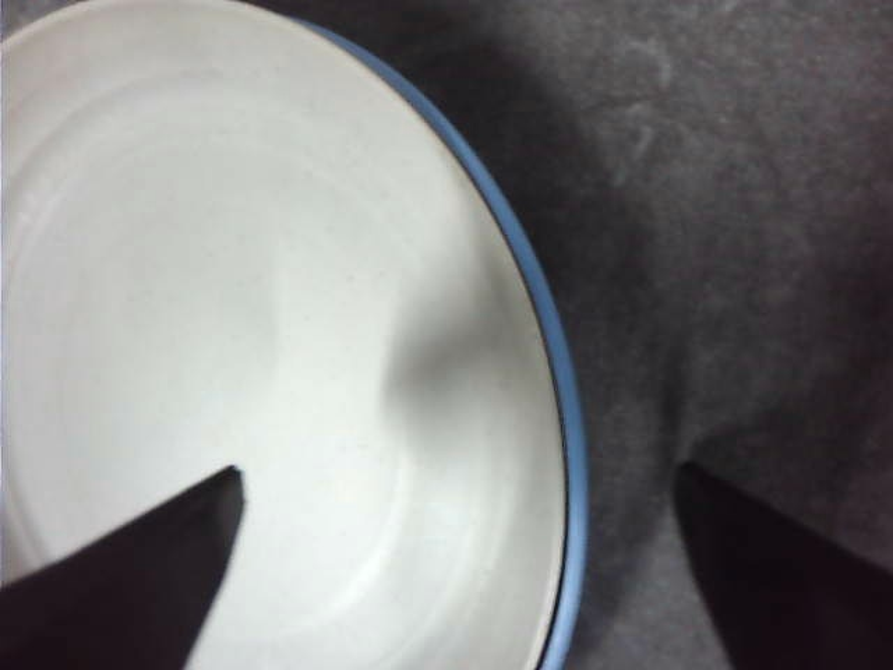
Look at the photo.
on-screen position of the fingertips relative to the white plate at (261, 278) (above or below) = below
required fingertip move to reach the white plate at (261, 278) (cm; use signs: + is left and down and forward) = 5.1, -2.7, 5.2
